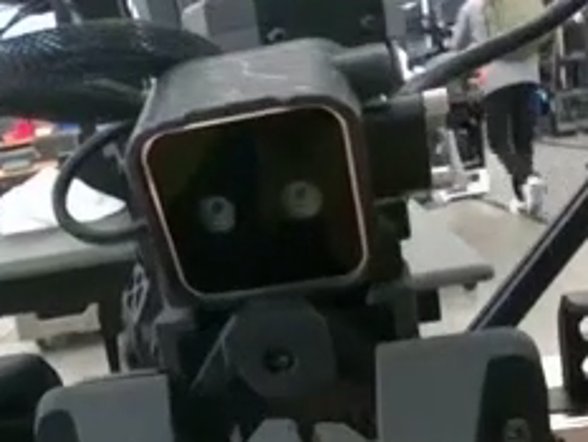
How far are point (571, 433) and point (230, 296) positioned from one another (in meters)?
0.075

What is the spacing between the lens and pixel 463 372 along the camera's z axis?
145 mm

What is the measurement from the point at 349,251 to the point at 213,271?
29 millimetres

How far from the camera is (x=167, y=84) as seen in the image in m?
0.182

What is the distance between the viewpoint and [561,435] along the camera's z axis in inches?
6.45

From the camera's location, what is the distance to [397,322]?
179mm

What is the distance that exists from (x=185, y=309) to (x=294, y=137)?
4.5 centimetres

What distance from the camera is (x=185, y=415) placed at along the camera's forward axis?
0.173 meters

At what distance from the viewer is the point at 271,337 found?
0.173m

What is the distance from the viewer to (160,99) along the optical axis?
176 millimetres

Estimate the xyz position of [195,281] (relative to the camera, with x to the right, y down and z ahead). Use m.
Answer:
(-0.022, 0.013, 0.177)

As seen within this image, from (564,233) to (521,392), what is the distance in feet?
1.458

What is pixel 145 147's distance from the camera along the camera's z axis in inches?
6.49

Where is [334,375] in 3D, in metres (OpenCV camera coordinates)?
(0.008, 0.033, 0.173)

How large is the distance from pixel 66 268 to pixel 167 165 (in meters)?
0.740

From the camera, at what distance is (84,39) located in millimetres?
198

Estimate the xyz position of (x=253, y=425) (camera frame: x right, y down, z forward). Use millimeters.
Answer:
(-9, 44, 172)

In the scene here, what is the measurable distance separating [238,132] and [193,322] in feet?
0.142
